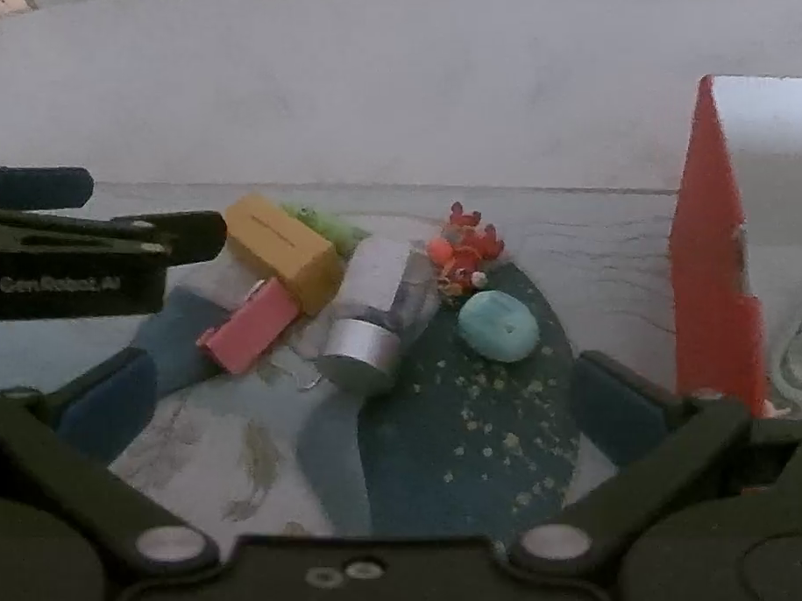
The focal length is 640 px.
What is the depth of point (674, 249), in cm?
28.1
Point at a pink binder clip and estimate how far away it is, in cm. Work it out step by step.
Pixel: (253, 325)
Edges: (215, 362), (289, 293)
Span in the image = √((289 - 215)² + (362 - 293)²) = 101 px
Real span ≈ 4.8 cm
Depth = focal length · real span / span in the image = 640 · 4.8 / 101 = 30.4 cm
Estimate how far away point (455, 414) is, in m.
0.266
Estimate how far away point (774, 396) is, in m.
0.223
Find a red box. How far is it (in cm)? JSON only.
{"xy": [713, 255], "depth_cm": 20.9}
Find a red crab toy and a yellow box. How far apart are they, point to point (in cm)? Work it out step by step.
Red crab toy: pixel (468, 251), depth ≈ 30.9 cm
Yellow box: pixel (284, 251), depth ≈ 30.5 cm
Difference across the image ≈ 8.8 cm
Depth difference = 30.9 - 30.5 = 0.4 cm
Total distance = √(difference across the image² + depth difference²) = √(8.8² + 0.4²) = 8.8 cm
